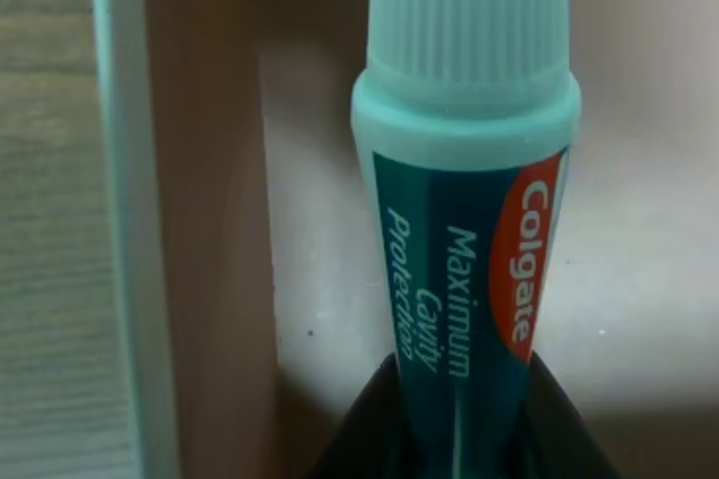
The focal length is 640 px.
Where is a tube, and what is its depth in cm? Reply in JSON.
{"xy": [467, 103], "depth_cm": 5.7}
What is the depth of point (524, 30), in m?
0.057
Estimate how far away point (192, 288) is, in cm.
9.5
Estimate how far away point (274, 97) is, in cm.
16.3
